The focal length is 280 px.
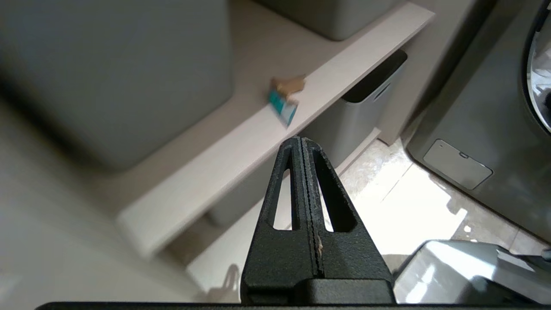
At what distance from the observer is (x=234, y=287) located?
26.39 inches

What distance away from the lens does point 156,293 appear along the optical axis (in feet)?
1.223

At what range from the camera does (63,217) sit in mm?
213

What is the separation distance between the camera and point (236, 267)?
0.692m

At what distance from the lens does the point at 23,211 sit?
0.588 ft

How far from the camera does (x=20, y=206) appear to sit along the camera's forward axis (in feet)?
0.579

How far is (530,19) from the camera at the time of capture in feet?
1.617

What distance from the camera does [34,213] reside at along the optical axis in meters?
0.187

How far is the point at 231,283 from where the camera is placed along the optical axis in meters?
0.677
